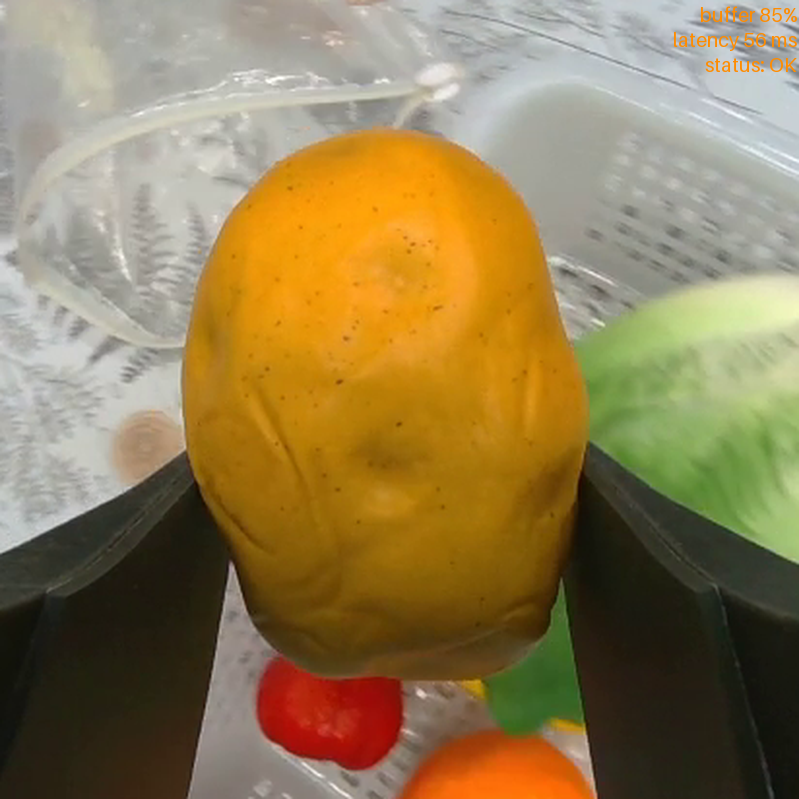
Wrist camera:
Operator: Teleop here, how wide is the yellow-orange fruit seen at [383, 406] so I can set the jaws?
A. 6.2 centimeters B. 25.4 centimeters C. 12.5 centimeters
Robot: A
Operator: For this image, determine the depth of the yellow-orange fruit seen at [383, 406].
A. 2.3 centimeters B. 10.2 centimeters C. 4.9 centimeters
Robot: B
